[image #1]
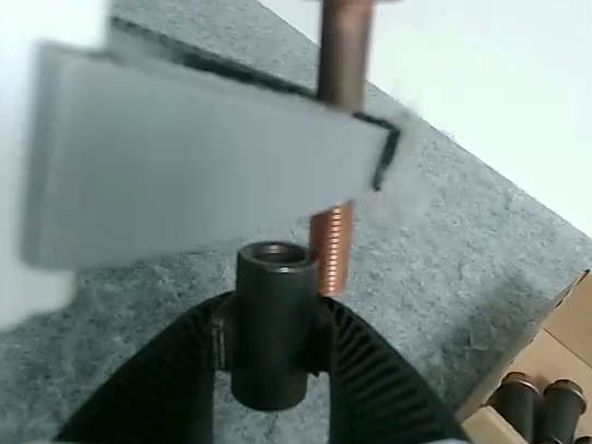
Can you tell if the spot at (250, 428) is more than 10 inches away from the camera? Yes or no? No.
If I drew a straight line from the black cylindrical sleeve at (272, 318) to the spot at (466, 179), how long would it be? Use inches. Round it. Approx. 14 inches.
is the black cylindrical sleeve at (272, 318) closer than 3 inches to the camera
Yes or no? No.
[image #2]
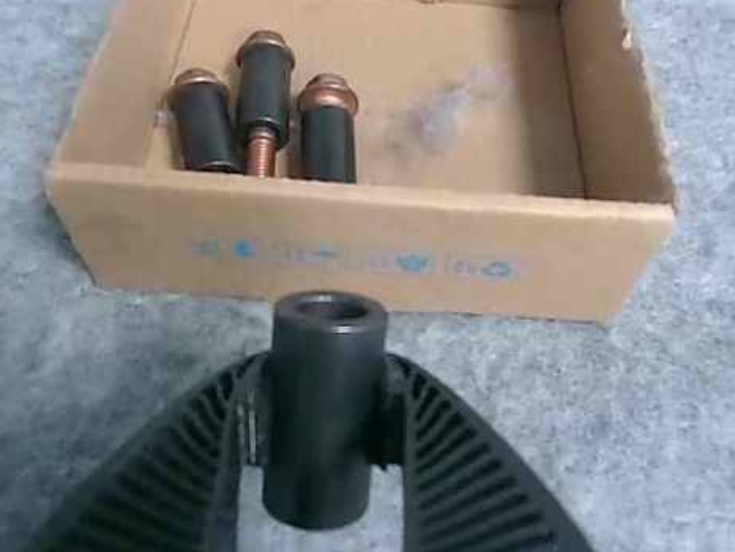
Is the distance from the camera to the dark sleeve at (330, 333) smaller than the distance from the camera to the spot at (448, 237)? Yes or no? Yes.
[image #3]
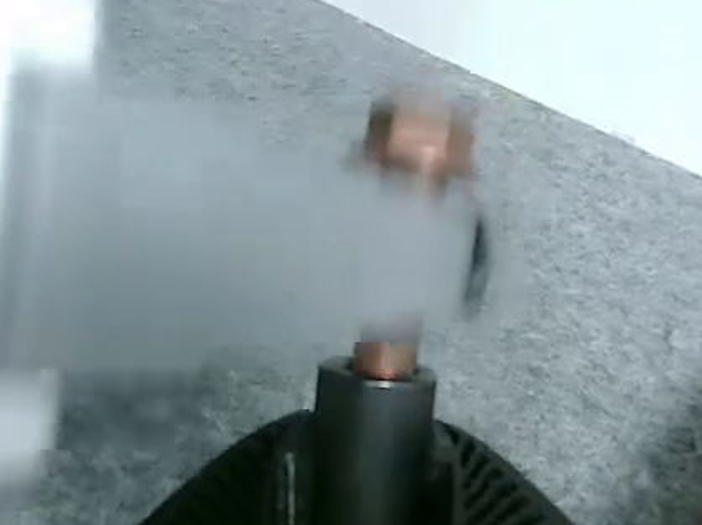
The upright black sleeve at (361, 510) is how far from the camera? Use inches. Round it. Approx. 4 inches.
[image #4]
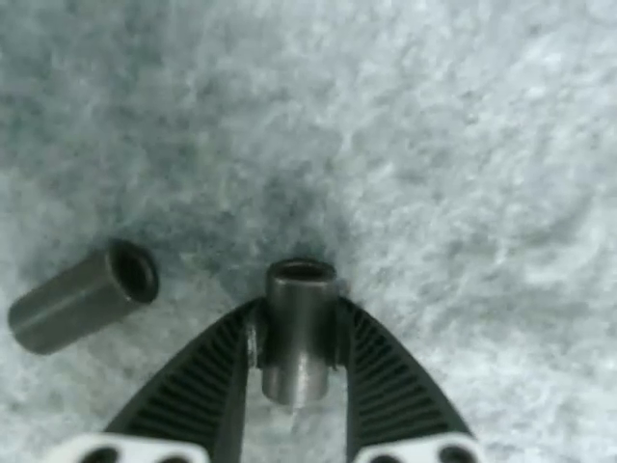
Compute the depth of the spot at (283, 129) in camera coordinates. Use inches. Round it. Approx. 4 inches.
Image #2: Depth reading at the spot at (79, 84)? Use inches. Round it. Approx. 10 inches.
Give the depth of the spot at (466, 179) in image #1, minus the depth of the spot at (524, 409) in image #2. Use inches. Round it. 9 inches.
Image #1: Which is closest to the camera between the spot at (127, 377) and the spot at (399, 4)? The spot at (127, 377).
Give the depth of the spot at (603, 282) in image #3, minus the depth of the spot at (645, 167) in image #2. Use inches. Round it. 6 inches.
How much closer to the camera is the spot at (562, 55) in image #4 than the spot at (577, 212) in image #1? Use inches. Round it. 13 inches.
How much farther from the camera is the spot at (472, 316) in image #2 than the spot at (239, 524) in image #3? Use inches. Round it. 4 inches.
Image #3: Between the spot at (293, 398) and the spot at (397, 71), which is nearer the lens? The spot at (293, 398).
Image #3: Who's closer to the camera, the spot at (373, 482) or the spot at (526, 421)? The spot at (373, 482).
